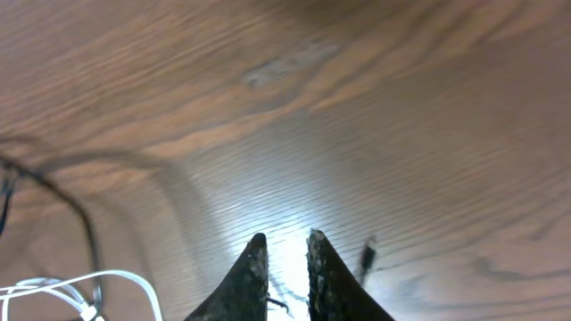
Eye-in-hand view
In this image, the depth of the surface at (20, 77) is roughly 26.2 centimetres.
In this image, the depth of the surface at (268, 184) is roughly 26.5 centimetres.
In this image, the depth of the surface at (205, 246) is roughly 28.0 centimetres.
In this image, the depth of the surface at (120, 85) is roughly 25.8 centimetres.
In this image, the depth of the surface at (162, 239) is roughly 28.1 centimetres.
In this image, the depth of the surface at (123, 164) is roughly 27.1 centimetres.
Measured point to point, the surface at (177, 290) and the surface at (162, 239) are 5.6 centimetres apart.
